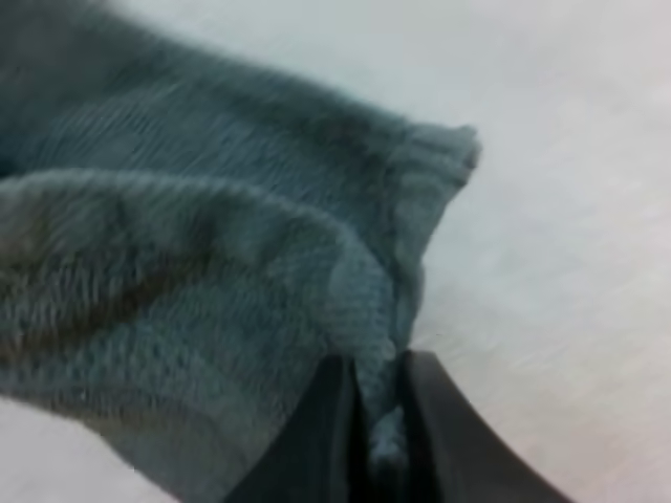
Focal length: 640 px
Q1. If I'm looking through this camera, how far away is the surface at (587, 58) (cm)? Digits only.
A1. 44.8

Q2. how far is it the surface at (587, 58) to the surface at (411, 26)
(Unit: cm) Digits only.
A2. 12.4

Q3. If you measured straight from the surface at (425, 17) to the surface at (4, 444) with a ruler, what would you get (cm)? Digits only.
A3. 38.1

